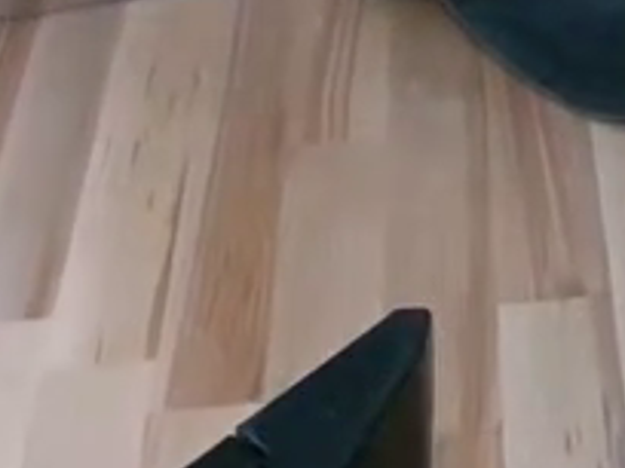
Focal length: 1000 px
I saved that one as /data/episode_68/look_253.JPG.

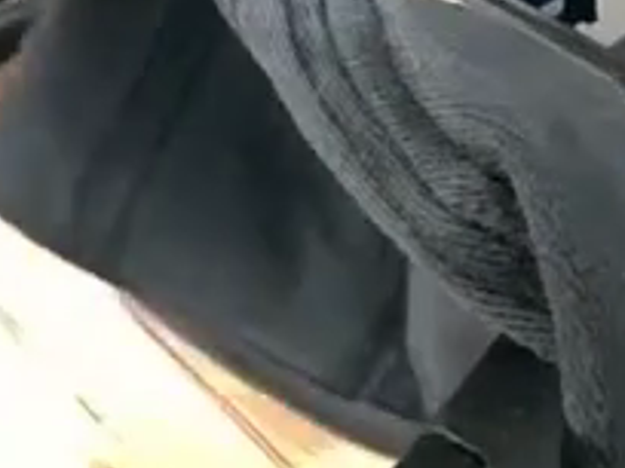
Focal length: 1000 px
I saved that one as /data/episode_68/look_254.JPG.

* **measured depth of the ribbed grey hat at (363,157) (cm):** 10
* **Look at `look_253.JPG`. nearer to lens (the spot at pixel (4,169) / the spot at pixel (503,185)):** spot at pixel (503,185)
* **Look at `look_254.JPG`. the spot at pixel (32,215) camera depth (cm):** 20
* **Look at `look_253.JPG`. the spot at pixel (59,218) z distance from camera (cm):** 46
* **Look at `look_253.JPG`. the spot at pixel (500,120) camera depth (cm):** 42
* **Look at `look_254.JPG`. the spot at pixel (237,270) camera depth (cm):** 18
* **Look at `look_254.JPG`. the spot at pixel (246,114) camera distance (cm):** 18
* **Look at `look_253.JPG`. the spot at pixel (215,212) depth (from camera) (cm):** 44
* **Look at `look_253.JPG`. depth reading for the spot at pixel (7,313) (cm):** 44
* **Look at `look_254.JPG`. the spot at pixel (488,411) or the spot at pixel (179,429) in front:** spot at pixel (488,411)
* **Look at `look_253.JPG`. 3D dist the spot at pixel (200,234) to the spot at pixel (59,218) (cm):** 7
